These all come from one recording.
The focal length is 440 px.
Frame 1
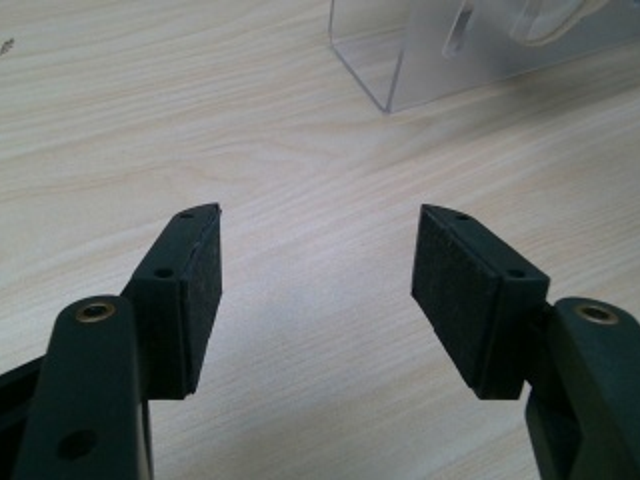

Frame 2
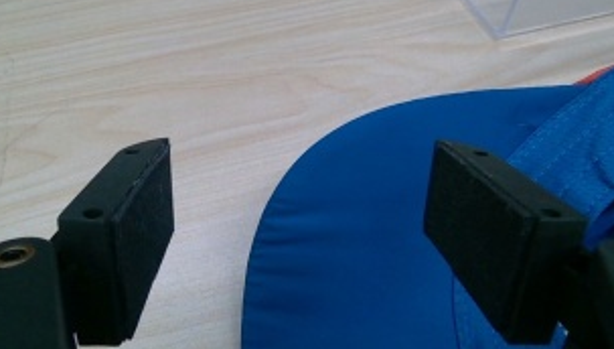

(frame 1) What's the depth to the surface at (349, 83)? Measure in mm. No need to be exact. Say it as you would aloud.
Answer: Two hundred thirty-five millimetres
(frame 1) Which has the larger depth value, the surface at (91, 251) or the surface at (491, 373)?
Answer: The surface at (91, 251)
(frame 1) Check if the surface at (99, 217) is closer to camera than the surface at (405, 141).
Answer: Yes
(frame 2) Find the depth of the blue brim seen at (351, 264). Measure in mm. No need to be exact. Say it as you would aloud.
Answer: One hundred forty-seven millimetres
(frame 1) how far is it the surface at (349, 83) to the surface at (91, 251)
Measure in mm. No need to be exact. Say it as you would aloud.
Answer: One hundred fifty-five millimetres
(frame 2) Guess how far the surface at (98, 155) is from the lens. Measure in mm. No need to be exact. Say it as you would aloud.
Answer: One hundred ninety-two millimetres
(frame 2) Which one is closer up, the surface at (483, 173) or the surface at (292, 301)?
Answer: The surface at (483, 173)
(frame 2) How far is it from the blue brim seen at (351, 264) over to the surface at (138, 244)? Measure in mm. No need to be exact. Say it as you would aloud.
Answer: Eighty-two millimetres
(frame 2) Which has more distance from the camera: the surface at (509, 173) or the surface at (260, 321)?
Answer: The surface at (260, 321)
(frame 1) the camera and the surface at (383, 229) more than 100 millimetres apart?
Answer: Yes
